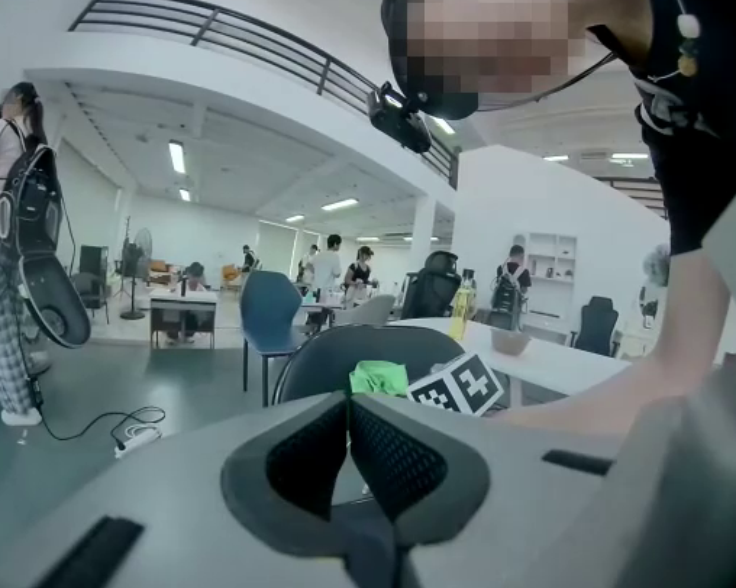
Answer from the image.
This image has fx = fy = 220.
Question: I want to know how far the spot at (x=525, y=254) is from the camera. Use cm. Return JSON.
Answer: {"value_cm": 279.9}

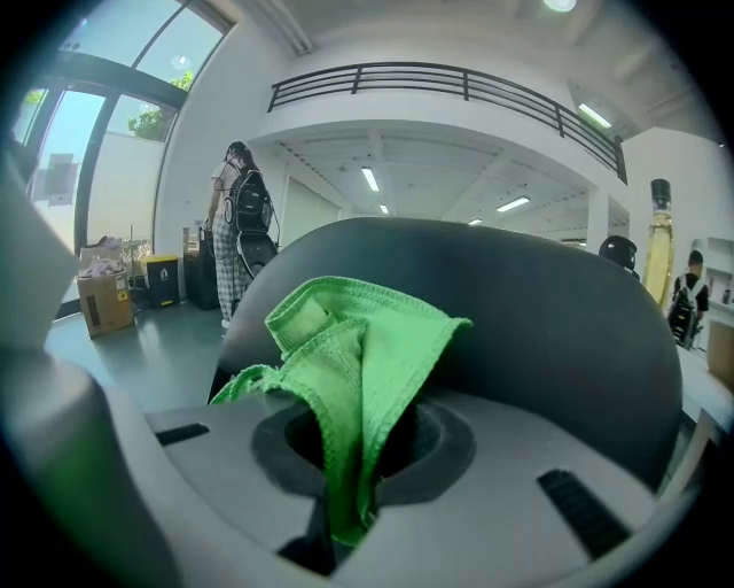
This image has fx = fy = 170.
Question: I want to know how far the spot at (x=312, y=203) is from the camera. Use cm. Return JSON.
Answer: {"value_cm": 431.0}

